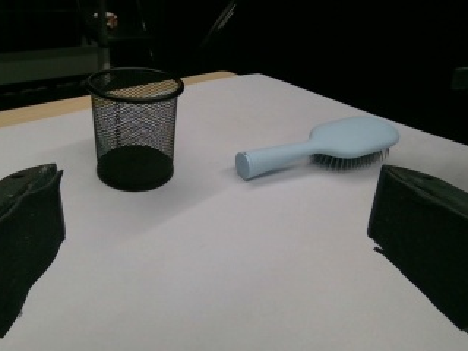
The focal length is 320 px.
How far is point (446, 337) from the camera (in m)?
0.221
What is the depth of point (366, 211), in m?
0.332
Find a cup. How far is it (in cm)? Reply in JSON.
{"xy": [130, 158], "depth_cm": 29.9}
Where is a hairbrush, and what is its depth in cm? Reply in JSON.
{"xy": [350, 142], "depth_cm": 37.5}
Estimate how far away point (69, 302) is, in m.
0.214
